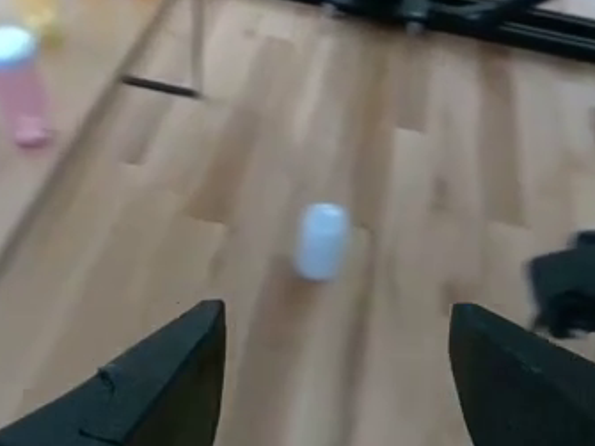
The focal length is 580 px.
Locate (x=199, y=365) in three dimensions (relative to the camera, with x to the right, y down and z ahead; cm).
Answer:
(-1.4, 2.1, 8.4)

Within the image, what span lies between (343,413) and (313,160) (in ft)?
0.81

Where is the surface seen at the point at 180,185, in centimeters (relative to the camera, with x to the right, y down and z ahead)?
(-10.4, -3.3, 51.3)

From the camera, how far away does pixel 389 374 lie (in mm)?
421

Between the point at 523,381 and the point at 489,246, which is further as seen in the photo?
the point at 489,246

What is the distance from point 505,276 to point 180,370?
456 mm

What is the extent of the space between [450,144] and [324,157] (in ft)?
0.44

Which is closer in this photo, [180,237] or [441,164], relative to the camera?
[180,237]

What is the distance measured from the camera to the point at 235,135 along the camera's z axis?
0.56 metres

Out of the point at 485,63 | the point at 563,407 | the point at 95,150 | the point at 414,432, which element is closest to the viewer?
the point at 563,407

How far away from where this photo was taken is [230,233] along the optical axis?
48.5 cm

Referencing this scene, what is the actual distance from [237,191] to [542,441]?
453 millimetres

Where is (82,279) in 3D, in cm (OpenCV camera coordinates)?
(-16.5, 4.4, 44.0)

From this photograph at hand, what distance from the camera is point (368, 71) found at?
2.138 feet

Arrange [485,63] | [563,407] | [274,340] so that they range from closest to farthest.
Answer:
[563,407] < [274,340] < [485,63]

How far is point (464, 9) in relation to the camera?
2.350 feet

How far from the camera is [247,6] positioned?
712mm

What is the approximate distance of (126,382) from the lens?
0.233 ft

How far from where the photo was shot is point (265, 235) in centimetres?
48.8

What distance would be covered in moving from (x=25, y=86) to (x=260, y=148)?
0.911ft

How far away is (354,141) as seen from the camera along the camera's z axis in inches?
22.62

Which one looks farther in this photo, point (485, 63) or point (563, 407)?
point (485, 63)

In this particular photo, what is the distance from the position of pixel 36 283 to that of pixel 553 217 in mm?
454
